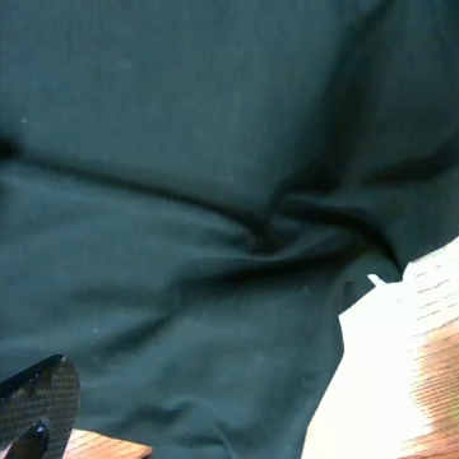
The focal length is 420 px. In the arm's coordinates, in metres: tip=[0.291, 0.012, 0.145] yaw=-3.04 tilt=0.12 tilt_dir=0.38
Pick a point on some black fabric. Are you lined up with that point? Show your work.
Black fabric: at (264, 145)
Spot straight below the gripper: (302, 169)
Gap right in the image ≈ -0.021 m
Gap up in the image ≈ 0.012 m
Image right, in the arm's axes = (cos(yaw), sin(yaw)) = (cos(-3.04), sin(-3.04)) = (-0.995, -0.101)
Image up, in the arm's axes = (-sin(yaw), cos(yaw)) = (0.101, -0.995)
Move = gap right × image right + gap up × image up = -0.021 × (-0.995, -0.101) + 0.012 × (0.101, -0.995) = (0.022, -0.010) m
Target = tip + move = (0.291, 0.012) + (0.022, -0.010) = (0.313, 0.002) m
Length of the move = √(0.022² + (-0.010)²) = 0.024 m
Lined up (within 0.02 m)? 0.024 ≥ 0.02, so no
